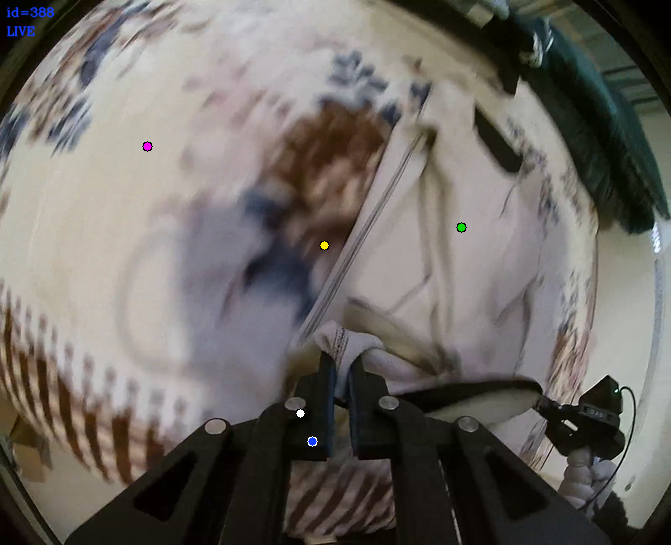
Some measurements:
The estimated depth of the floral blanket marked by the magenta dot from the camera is 125 mm.
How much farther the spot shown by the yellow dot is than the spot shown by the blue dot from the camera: 124 mm.
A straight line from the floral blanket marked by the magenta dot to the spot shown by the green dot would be 290 mm long.
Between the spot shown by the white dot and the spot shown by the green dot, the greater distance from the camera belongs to the spot shown by the green dot.
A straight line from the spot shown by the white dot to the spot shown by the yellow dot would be 134 mm long.
